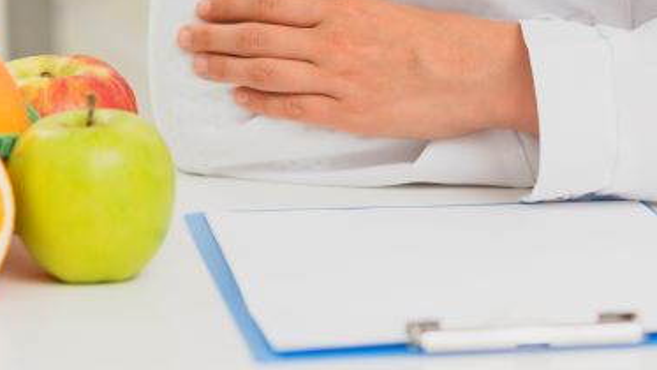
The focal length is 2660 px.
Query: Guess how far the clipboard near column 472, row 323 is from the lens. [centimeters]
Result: Roughly 107.9 cm
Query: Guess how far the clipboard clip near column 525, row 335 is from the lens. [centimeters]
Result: Roughly 106.6 cm
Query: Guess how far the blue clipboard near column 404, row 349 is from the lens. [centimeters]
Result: Roughly 106.6 cm
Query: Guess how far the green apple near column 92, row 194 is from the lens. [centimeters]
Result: Roughly 111.7 cm
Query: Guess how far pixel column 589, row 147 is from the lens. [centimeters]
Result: Roughly 131.4 cm
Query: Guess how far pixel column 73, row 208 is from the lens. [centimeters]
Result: Roughly 111.8 cm
